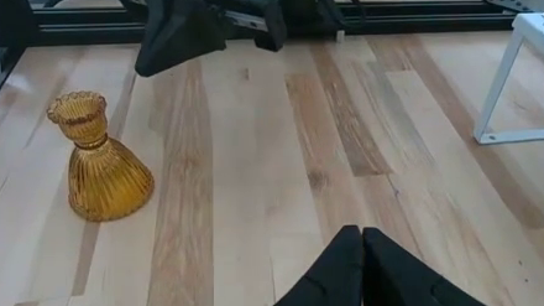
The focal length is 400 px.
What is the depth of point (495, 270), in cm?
31.4
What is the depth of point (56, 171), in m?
0.355
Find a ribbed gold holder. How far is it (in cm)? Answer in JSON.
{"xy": [113, 183], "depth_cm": 31.7}
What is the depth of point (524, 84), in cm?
51.9
